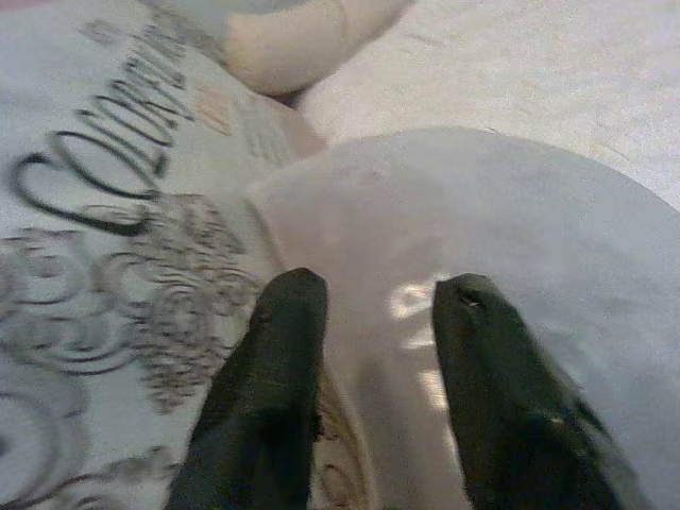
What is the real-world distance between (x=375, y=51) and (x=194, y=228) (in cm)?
78.9

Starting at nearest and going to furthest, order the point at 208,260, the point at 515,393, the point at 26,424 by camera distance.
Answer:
the point at 515,393
the point at 26,424
the point at 208,260

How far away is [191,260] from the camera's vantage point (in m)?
0.233

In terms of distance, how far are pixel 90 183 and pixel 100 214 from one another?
0.080 ft

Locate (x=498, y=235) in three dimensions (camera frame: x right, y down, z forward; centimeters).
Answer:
(6.3, -0.8, 17.6)

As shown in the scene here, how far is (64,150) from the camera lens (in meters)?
0.228

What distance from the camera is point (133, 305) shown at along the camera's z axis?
18.1 centimetres

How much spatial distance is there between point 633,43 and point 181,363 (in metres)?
0.566

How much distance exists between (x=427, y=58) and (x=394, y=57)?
10.5 cm

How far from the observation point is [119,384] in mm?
152

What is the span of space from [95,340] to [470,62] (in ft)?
2.200

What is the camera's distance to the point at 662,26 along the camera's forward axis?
1.538 feet

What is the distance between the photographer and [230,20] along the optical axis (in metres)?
0.922

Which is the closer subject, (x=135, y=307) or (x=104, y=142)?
(x=135, y=307)

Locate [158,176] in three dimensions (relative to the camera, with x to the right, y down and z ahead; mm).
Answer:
(-117, -49, 274)

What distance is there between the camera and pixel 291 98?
3.240 feet

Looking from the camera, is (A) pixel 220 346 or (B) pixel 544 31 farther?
(B) pixel 544 31

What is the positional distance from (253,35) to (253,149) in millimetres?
567

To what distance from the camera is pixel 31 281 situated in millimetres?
158

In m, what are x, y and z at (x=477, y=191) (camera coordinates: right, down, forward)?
(0.063, -0.030, 0.205)

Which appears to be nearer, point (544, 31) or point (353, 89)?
point (544, 31)

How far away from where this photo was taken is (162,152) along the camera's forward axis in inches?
11.83

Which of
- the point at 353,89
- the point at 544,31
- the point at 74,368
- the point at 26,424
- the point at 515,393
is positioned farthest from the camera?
the point at 353,89
